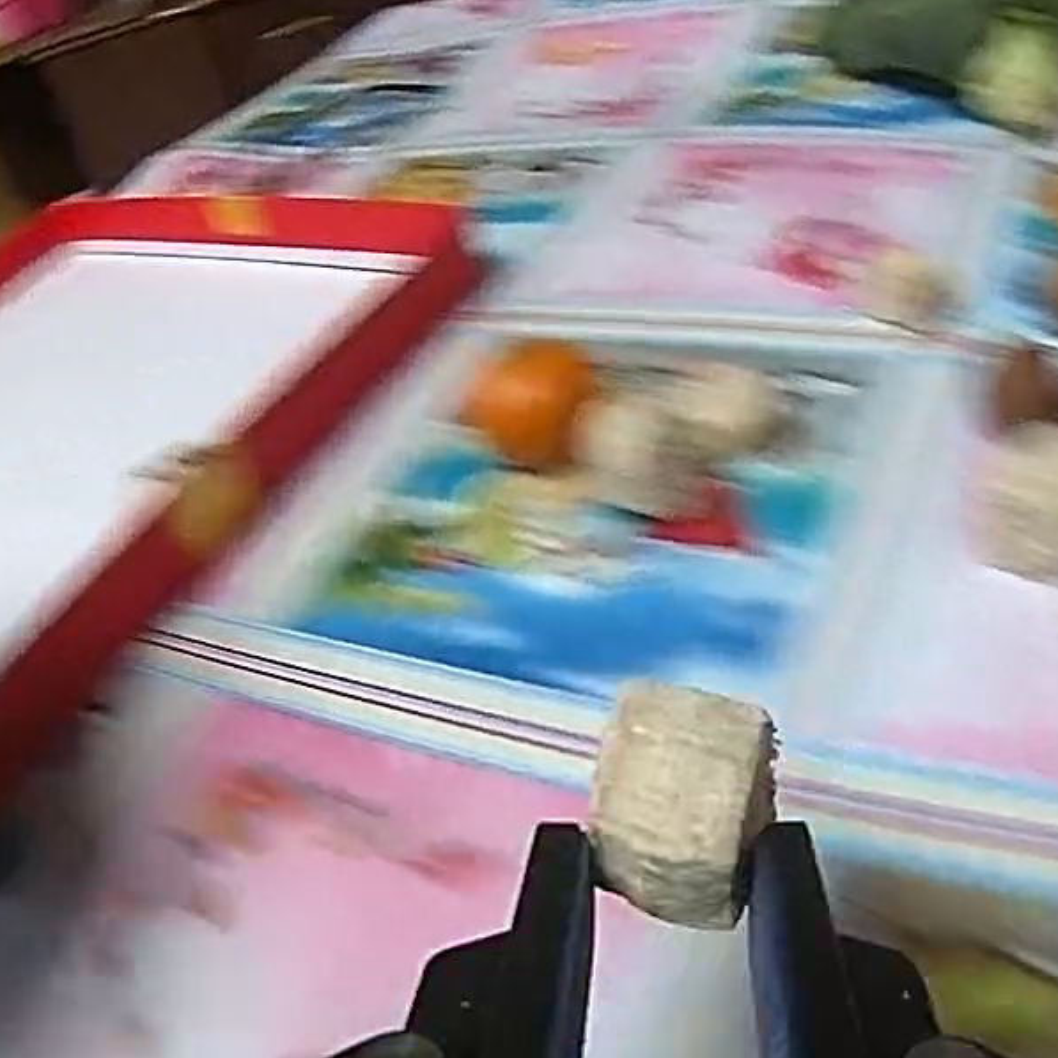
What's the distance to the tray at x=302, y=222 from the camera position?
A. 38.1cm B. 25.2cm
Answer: A
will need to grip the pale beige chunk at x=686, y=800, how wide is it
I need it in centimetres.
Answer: 2.0cm.
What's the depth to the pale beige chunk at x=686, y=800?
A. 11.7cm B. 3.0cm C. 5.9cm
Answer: A
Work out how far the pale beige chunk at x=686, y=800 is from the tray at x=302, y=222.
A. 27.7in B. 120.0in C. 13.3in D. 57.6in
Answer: C
